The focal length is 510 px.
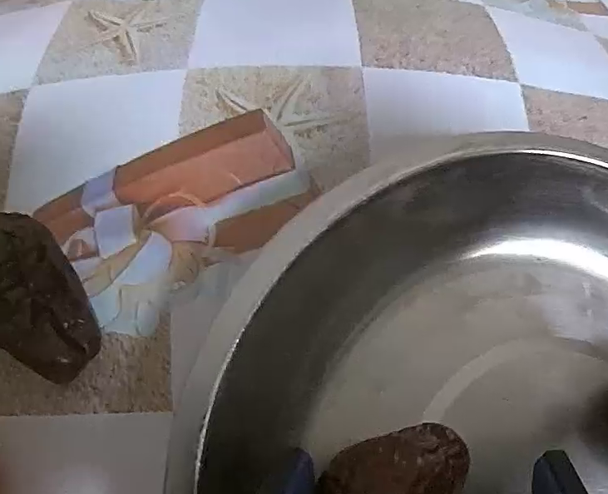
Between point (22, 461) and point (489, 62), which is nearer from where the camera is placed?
point (22, 461)

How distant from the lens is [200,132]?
0.173m

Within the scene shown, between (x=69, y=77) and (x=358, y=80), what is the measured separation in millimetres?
114

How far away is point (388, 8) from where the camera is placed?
8.34 inches

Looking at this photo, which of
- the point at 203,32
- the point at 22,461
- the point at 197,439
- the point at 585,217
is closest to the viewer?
the point at 197,439

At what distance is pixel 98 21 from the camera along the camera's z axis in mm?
199

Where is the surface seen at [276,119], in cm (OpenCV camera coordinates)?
(-1.1, -4.5, 17.6)

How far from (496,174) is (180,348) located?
0.109 metres

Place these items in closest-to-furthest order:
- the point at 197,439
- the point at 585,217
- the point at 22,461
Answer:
the point at 197,439
the point at 22,461
the point at 585,217

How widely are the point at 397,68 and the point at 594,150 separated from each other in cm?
8.1

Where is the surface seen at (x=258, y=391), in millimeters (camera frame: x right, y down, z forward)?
(-12, 35, 122)

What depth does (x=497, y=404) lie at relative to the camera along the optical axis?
0.145 meters

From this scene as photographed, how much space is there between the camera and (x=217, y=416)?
11.0 cm

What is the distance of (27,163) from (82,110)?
0.028 metres

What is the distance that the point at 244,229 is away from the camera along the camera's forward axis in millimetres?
163

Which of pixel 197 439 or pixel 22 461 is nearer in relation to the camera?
pixel 197 439

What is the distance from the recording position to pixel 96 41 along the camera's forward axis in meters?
0.192

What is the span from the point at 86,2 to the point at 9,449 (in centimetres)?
18.8

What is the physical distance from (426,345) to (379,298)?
0.021 meters

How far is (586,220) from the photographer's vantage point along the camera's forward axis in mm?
159

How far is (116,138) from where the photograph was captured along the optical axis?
0.172 metres

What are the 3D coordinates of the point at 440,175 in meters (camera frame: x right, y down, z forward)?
(0.039, -0.021, 0.144)

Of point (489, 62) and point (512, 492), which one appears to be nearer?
point (512, 492)
